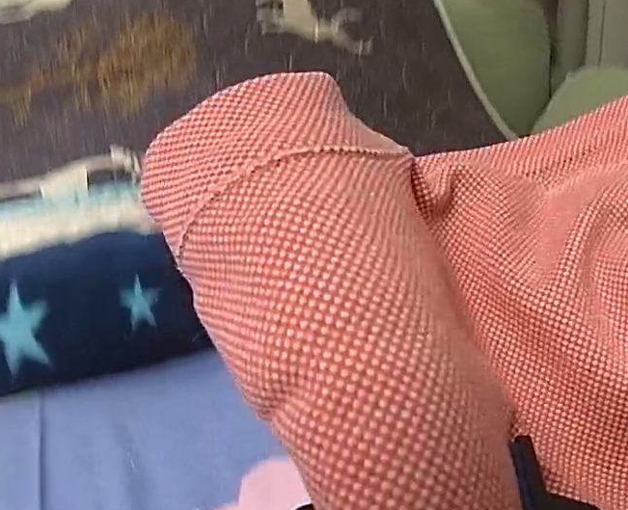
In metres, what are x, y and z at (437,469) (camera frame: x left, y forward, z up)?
(-0.017, 0.082, -0.031)

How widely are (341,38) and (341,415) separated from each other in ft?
3.975

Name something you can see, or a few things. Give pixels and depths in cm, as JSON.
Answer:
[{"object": "coral waffle-knit garment", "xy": [555, 307], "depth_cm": 12.6}, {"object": "navy star blanket roll", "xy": [3, 335], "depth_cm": 36.9}]

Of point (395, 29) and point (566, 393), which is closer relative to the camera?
point (566, 393)

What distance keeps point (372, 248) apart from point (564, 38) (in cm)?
164.3

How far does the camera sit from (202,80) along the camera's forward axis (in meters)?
1.101

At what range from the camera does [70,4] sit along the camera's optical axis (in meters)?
1.087

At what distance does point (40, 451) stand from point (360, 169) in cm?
28.2

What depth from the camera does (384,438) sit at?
3.28 inches

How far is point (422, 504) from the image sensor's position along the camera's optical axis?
79 millimetres

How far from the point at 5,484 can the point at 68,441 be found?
0.049 m

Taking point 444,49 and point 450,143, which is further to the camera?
point 444,49

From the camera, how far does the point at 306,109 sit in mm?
124

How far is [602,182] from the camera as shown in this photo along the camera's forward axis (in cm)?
14.8

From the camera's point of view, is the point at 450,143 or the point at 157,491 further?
the point at 450,143

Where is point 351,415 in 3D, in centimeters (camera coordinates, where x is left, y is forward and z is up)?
(-0.5, 8.6, -2.3)

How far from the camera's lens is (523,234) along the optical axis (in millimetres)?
140

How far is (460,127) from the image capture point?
115.5cm
